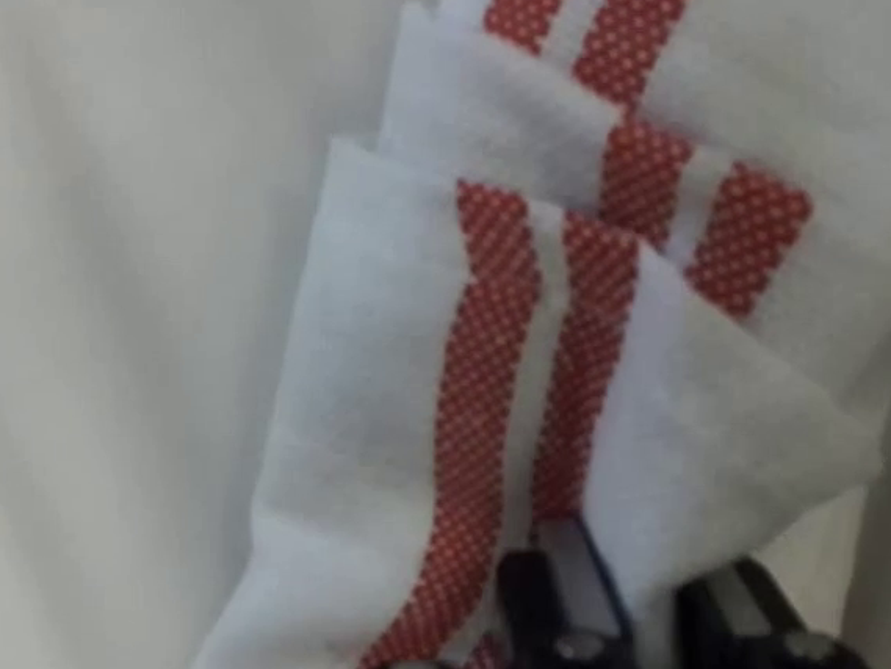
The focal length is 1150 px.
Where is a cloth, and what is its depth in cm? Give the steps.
Pixel: (619, 325)
Edges: (299, 291), (772, 536)
Size in pixels = sqrt((772 - 299)^2 + (536 - 291)^2) = 533 px
True size: about 7.1 cm
Distance from the camera = focal length * true size / size in pixels = 1150 * 7.1 / 533 = 15.3 cm
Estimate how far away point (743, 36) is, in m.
0.14
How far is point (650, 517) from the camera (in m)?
0.14
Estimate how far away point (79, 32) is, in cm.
18.2
